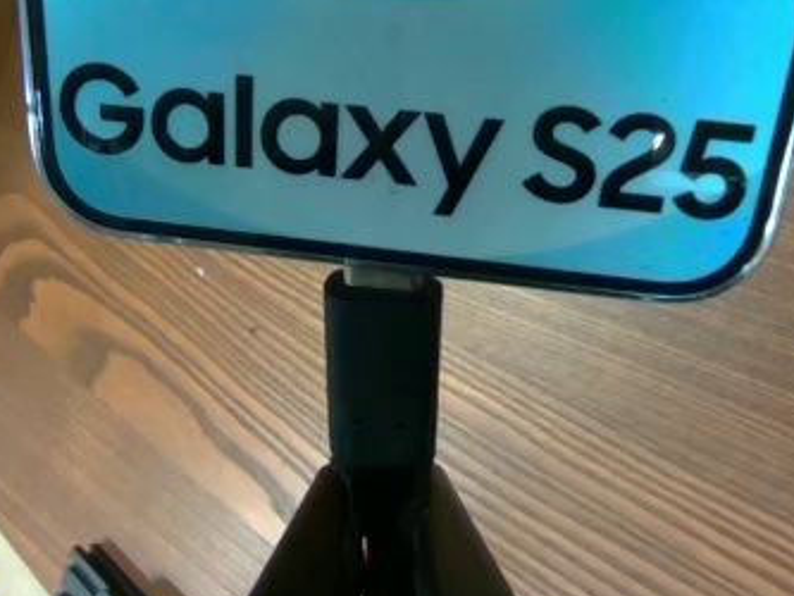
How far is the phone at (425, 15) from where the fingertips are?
The phone at (425, 15) lies roughly 5.9 cm from the fingertips.
